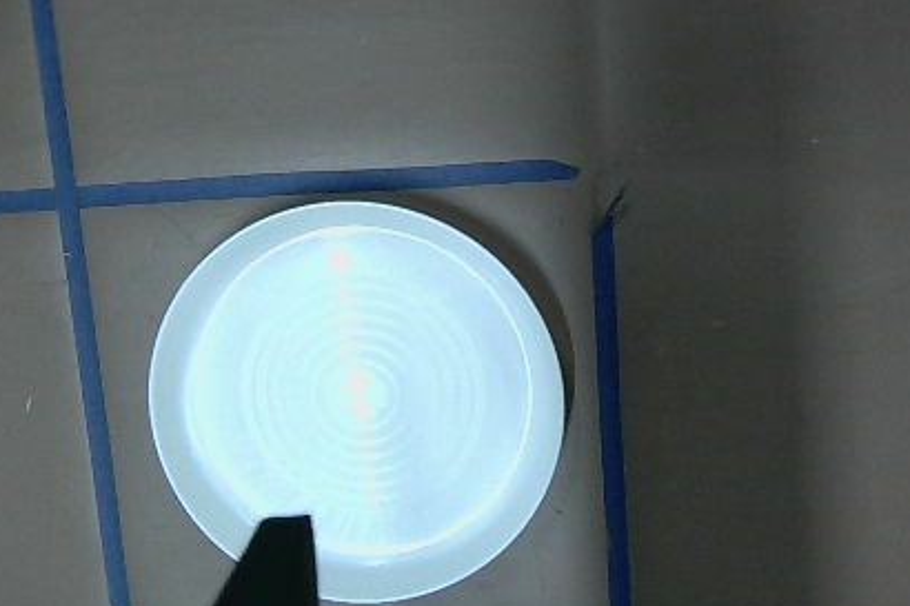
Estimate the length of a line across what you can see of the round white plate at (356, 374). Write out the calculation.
Physical size ≈ 18.4 cm
Edges: (168, 314), (549, 483)
Size in pixels = √((549 - 168)² + (483 - 314)²) = 417 px
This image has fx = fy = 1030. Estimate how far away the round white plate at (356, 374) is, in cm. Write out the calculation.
Distance from the camera = focal length · physical size / size in pixels = 1030 · 18.4 / 417 = 45.4 cm
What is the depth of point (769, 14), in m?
0.43
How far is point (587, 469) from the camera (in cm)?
46.8
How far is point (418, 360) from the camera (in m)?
0.46
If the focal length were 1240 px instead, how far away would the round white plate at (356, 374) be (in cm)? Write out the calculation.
Distance from the camera = focal length · physical size / size in pixels = 1240 · 18.4 / 417 = 54.7 cm
